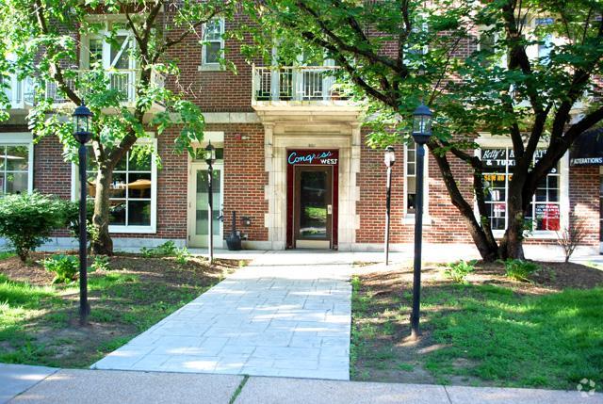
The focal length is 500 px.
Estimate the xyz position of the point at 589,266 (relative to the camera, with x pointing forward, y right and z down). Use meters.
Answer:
(9.66, 5.60, 1.27)

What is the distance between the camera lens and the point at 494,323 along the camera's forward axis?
5.78 m

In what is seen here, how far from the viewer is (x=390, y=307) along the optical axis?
23.3 feet

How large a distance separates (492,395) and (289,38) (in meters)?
7.32

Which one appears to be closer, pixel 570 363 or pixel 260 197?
pixel 570 363

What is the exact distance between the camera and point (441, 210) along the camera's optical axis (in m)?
13.4

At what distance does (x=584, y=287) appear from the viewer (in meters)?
7.77

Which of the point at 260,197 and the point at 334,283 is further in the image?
the point at 260,197

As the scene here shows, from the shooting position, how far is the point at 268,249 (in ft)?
45.8

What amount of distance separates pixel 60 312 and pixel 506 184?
11427mm

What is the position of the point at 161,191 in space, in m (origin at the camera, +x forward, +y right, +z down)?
(14.09, -3.97, -0.29)

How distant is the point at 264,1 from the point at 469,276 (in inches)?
252

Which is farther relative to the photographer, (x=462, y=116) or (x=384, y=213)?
(x=384, y=213)

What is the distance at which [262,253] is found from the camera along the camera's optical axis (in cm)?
1314

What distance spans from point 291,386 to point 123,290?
442 centimetres

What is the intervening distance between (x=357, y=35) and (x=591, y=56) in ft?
11.5

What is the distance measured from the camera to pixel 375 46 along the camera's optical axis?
8.59 m

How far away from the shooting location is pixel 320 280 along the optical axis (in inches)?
372

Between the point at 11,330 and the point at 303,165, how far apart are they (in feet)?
31.4

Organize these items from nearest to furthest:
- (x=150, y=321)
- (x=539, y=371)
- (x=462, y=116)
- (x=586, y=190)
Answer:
1. (x=539, y=371)
2. (x=150, y=321)
3. (x=462, y=116)
4. (x=586, y=190)

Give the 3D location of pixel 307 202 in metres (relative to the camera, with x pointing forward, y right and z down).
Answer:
(14.34, 0.18, 0.00)

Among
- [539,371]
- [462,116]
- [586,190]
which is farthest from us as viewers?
[586,190]

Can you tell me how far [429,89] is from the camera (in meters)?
8.56
